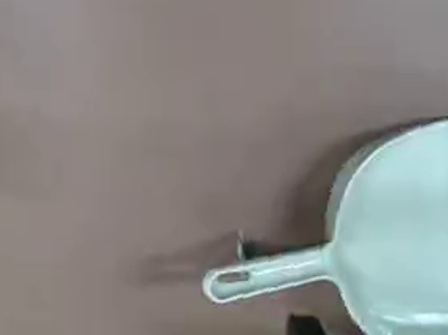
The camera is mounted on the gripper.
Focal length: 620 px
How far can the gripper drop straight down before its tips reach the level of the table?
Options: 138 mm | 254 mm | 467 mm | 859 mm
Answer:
467 mm
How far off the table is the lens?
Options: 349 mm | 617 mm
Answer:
617 mm
